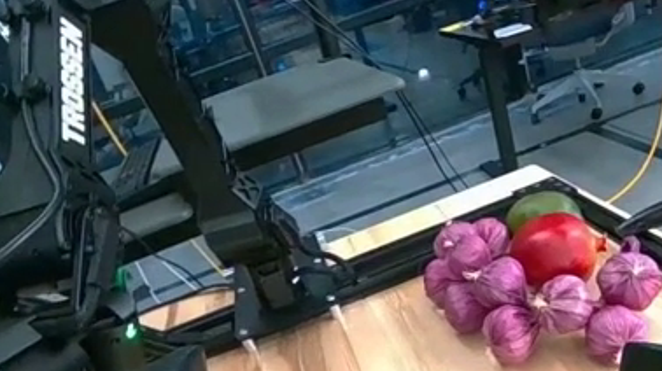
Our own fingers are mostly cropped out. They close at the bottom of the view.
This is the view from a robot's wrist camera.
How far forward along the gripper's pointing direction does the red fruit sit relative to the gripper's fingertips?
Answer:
about 40.4 centimetres
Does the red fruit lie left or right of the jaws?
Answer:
right
